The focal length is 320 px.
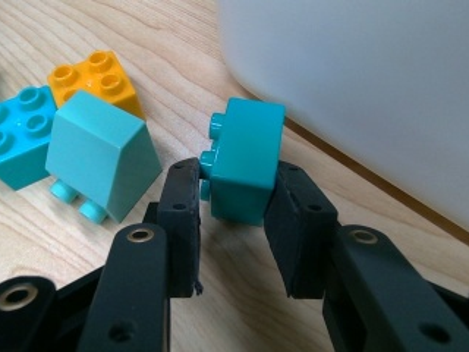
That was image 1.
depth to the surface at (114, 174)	4.0 inches
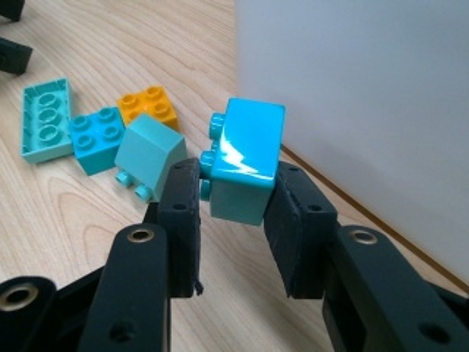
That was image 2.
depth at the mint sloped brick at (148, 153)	6.5 inches
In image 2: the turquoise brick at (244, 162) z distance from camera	3.8 inches
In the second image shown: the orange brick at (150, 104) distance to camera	7.7 inches
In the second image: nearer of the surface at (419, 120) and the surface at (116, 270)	The surface at (116, 270)
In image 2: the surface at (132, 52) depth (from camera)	10.0 inches
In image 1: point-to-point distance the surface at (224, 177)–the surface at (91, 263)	2.5 inches
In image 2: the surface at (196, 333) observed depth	5.7 inches
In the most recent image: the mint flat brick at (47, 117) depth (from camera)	8.1 inches
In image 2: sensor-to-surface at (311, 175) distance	7.5 inches
